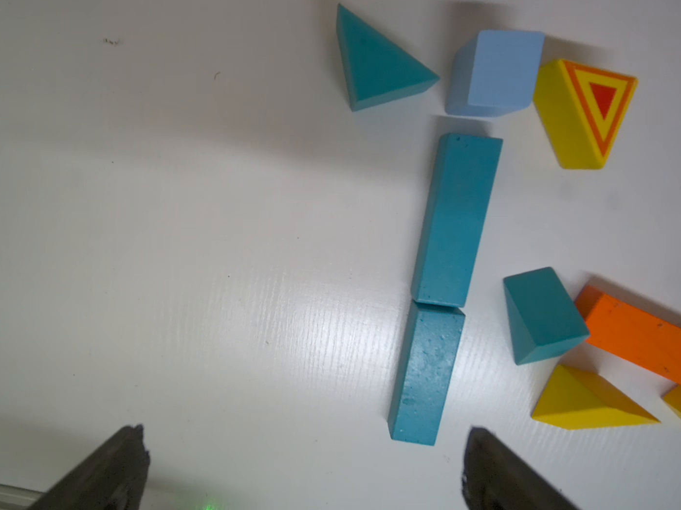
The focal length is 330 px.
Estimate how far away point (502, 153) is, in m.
0.185
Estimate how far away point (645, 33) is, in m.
0.168
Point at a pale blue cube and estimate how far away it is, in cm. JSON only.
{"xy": [495, 71], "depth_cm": 15.0}
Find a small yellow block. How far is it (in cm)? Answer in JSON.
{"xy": [579, 401], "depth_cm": 19.1}
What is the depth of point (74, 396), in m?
0.244
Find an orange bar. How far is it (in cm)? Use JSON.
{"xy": [637, 337], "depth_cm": 19.1}
